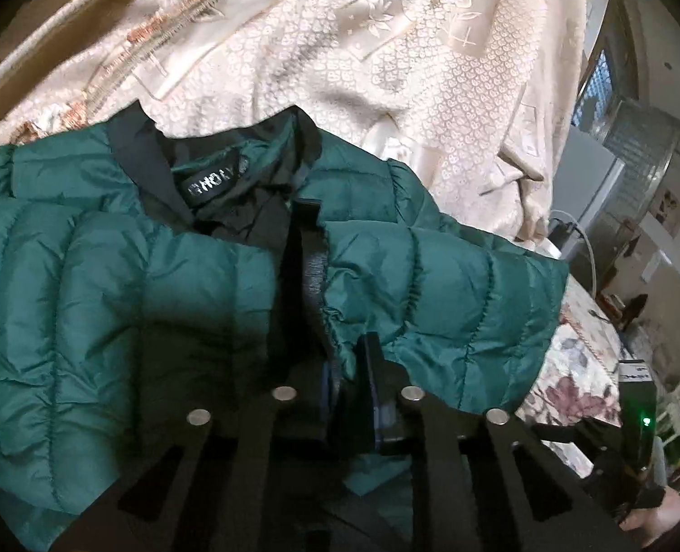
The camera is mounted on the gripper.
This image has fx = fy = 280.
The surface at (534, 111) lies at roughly 15.6 inches from the camera.
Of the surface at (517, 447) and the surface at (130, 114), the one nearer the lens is the surface at (517, 447).
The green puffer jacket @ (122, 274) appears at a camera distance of 4.1 inches.
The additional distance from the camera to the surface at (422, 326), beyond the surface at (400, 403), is 2.5 inches.
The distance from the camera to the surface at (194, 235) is 5.5 inches.
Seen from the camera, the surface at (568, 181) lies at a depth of 27.4 inches.
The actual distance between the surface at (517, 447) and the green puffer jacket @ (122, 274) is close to 6.6 inches.
